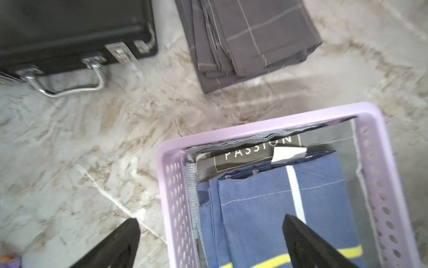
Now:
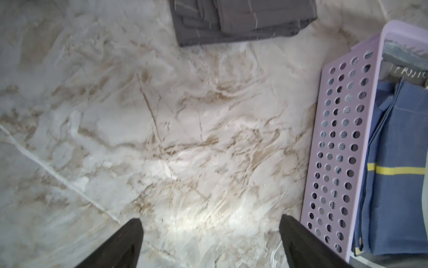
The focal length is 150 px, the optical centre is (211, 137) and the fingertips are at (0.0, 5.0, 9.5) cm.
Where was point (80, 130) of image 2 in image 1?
[138, 171]
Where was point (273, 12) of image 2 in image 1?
[280, 49]
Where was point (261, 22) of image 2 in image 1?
[270, 60]
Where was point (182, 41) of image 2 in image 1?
[206, 90]
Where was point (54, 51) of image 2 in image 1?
[120, 117]
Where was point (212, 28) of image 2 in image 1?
[229, 75]
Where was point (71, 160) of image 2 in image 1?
[132, 196]
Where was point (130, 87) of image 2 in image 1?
[171, 132]
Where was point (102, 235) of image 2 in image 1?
[158, 258]
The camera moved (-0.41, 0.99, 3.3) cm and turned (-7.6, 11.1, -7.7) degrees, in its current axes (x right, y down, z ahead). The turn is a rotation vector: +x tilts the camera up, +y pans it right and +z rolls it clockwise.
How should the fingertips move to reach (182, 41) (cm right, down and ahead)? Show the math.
In image 1: (206, 90)
Lens distortion: small, but non-square pixels can throw off triangulation
Estimated depth ≈ 19.4 cm
Right of the camera ≈ -3.9 cm
Down from the camera ≈ -11.6 cm
Offset = (right, down, depth) - fingertips = (-3.9, -11.6, 19.4) - (0.0, 5.0, 9.5) = (-3.9, -16.6, 9.9) cm
Between the fingers? no
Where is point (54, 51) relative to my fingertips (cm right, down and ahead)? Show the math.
In image 1: (120, 117)
Lens distortion: small, but non-square pixels can throw off triangulation
Estimated depth ≈ 18.0 cm
Right of the camera ≈ -19.0 cm
Down from the camera ≈ -9.7 cm
Offset = (right, down, depth) - fingertips = (-19.0, -9.7, 18.0) - (0.0, 5.0, 9.5) = (-19.0, -14.7, 8.5) cm
Between the fingers? no
